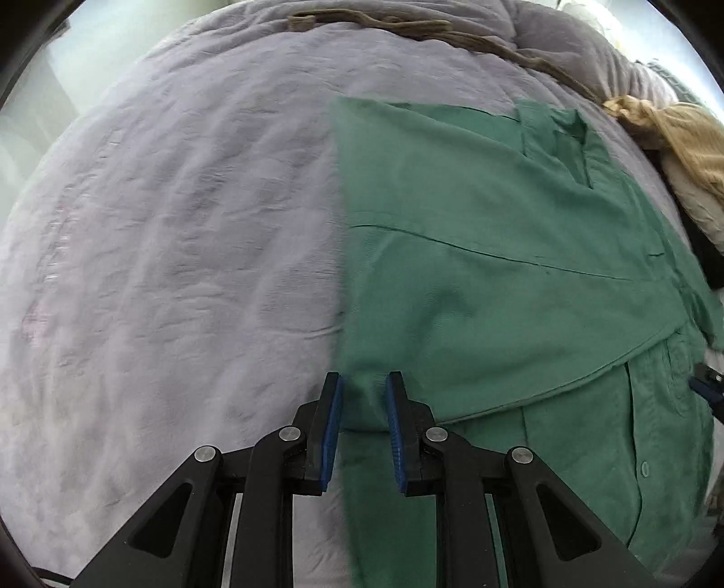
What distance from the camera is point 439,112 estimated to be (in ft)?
0.599

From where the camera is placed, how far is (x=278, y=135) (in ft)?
0.561

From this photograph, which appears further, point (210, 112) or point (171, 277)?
point (210, 112)

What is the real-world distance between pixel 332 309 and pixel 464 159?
142 mm

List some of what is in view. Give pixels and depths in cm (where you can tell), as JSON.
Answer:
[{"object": "tan knitted cloth", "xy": [679, 140]}, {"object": "brown cord-like strip", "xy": [407, 27]}, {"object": "lavender quilt", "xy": [180, 253], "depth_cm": 13.7}, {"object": "green shirt", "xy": [497, 253], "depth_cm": 15.4}]

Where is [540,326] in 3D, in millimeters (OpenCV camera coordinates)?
(108, 12, 145)

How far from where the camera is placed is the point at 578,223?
0.182m

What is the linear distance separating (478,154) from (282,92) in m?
0.179

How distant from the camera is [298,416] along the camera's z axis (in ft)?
0.294

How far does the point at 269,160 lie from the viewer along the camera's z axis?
0.162 metres

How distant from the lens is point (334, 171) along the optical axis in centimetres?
16.3

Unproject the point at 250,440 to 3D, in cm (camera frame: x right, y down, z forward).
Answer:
(-5.3, 6.2, 11.2)

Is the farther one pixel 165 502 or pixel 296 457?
pixel 296 457

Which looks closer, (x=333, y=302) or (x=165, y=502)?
(x=165, y=502)

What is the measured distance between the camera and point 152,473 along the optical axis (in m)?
0.098

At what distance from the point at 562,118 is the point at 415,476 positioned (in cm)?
41.0

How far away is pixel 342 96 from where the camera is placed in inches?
7.62

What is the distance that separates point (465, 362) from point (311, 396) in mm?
77
